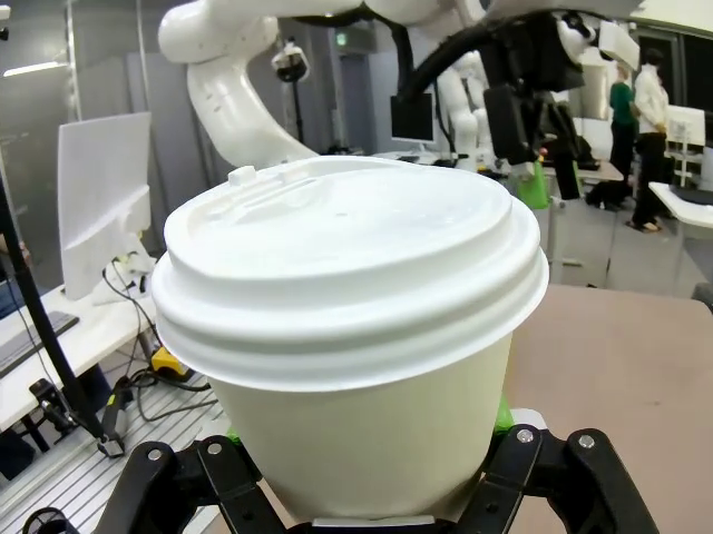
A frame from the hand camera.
Operator: Point column 703, row 339 or point column 156, row 104: which one is farther away from the camera? Format: JSON
Robot: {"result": "point column 156, row 104"}
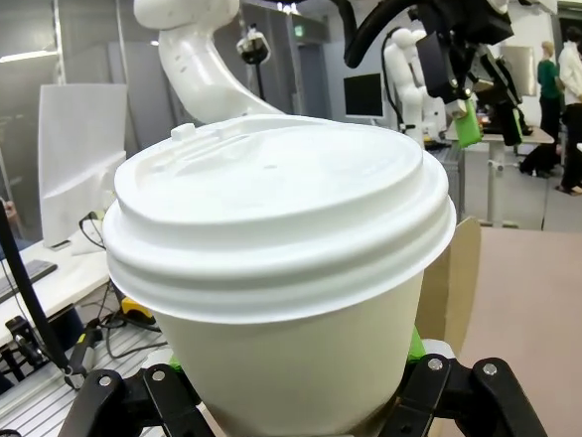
Operator: Point column 219, row 217 or point column 146, row 95: which one is farther away from the camera? Format: JSON
Robot: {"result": "point column 146, row 95"}
